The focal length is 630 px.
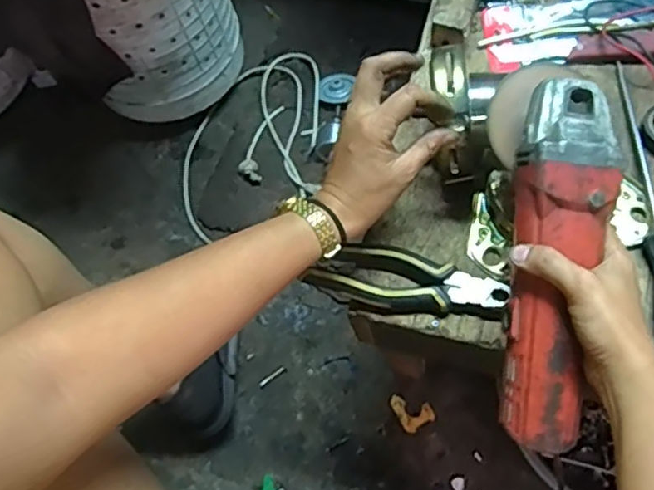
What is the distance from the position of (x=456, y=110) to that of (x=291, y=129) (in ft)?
1.783

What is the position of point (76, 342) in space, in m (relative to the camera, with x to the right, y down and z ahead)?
(-0.143, 0.055, 0.390)

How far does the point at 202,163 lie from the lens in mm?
1017

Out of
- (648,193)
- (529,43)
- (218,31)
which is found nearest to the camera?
(648,193)

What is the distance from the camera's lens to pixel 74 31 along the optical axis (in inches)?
29.53

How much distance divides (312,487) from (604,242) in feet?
1.726

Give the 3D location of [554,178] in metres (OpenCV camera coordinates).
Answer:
(0.155, -0.045, 0.414)

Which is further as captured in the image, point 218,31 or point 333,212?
point 218,31

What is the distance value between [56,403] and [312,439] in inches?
19.81

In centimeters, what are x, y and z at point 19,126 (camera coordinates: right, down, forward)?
(-50.1, -19.7, 107.9)

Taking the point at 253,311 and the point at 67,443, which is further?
the point at 253,311

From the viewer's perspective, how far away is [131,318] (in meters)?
0.408

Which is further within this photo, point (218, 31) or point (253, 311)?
point (218, 31)

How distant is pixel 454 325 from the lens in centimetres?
53.8

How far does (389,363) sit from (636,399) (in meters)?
0.489

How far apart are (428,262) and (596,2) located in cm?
34.2

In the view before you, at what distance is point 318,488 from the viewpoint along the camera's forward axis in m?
0.812

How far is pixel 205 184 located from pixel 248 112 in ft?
0.461

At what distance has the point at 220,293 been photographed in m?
0.443

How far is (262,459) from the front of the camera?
0.830 metres

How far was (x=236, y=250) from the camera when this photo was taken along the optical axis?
0.458 m

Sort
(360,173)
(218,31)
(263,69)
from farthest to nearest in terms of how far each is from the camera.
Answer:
(263,69)
(218,31)
(360,173)

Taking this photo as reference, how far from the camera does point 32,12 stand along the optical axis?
2.326 ft
